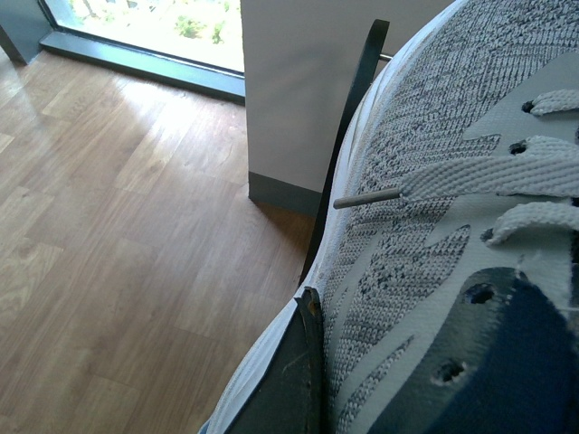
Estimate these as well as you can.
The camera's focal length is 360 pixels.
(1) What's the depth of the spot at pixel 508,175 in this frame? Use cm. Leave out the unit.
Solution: 7.2
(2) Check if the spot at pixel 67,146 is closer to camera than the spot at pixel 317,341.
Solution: no
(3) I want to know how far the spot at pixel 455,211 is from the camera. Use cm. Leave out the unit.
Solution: 7.7
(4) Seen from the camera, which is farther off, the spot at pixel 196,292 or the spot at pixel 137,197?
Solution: spot at pixel 137,197
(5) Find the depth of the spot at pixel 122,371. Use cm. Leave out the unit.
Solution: 69.0
